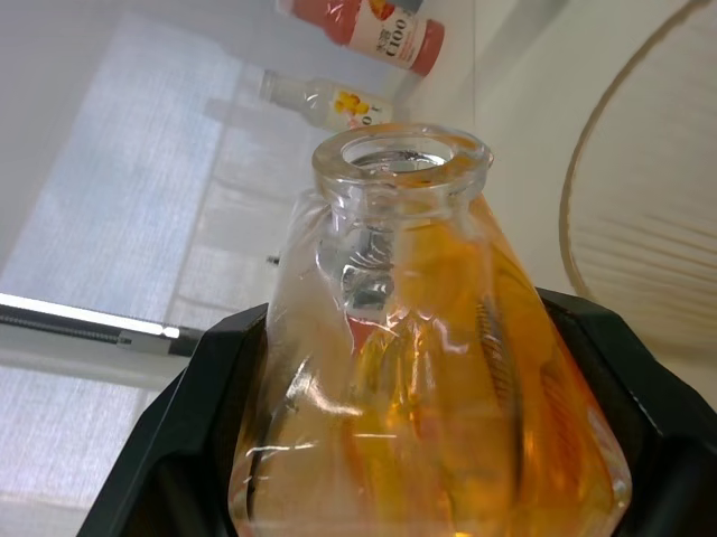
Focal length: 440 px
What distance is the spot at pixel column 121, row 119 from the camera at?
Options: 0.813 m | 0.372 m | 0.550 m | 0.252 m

0.813 m

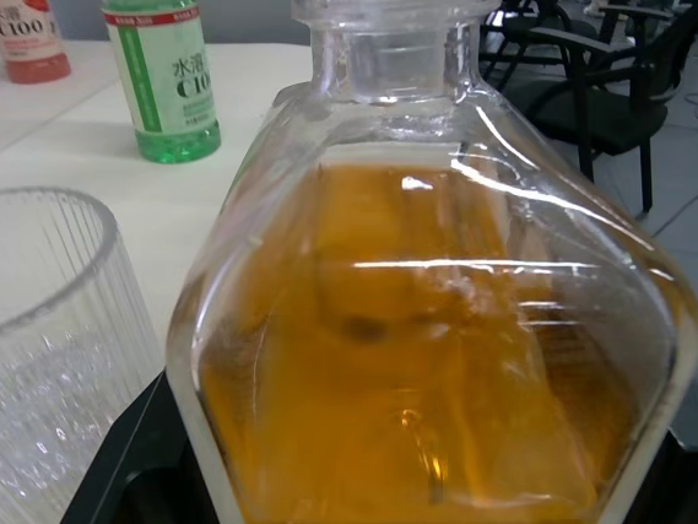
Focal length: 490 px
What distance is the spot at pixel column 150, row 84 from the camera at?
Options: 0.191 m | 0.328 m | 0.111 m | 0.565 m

0.328 m

